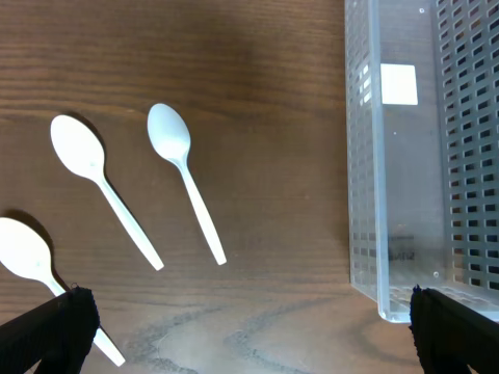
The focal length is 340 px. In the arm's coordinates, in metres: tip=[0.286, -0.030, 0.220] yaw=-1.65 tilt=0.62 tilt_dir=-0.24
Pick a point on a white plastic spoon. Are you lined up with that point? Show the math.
White plastic spoon: at (20, 245)
Where the gripper would land if lowered vertically: (221, 259)
Gap right in the image: about -0.178 m
Gap up in the image: about 0.011 m
Image right, in the arm's axes = (cos(yaw), sin(yaw)) = (cos(-1.65), sin(-1.65)) = (-0.079, -0.997)
Image up, in the arm's axes = (-sin(yaw), cos(yaw)) = (0.997, -0.079)
Move = gap right * image right + gap up * image up = -0.178 * (-0.079, -0.997) + 0.011 * (0.997, -0.079) = (0.025, 0.177) m
New position = tip + move = (0.286, -0.030) + (0.025, 0.177) = (0.311, 0.147) m
Length of the move = sqrt(0.025^2 + 0.177^2) = 0.179 m
Lined up (within 0.02 m)? 0.179 >= 0.02, so no
